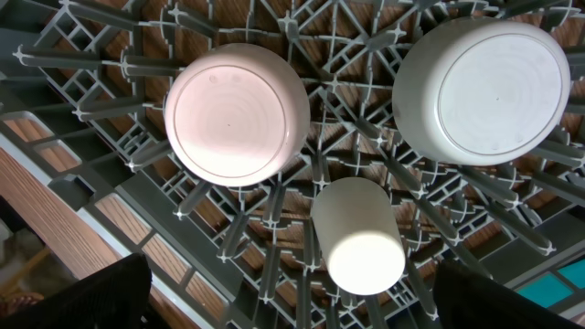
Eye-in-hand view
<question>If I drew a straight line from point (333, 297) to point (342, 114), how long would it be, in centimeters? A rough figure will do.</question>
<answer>Just about 21 cm.</answer>
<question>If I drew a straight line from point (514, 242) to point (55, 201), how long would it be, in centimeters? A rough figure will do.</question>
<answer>Just about 51 cm.</answer>
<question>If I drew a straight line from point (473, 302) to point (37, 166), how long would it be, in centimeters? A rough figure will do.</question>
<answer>Just about 28 cm.</answer>
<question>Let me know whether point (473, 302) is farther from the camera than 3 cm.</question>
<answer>Yes.</answer>
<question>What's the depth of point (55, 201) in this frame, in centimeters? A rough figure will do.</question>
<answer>34 cm from the camera.</answer>
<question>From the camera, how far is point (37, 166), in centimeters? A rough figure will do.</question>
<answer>Approximately 22 cm.</answer>
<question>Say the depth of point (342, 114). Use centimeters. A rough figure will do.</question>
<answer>It's roughly 29 cm from the lens.</answer>
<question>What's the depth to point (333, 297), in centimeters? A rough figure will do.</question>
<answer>About 35 cm.</answer>
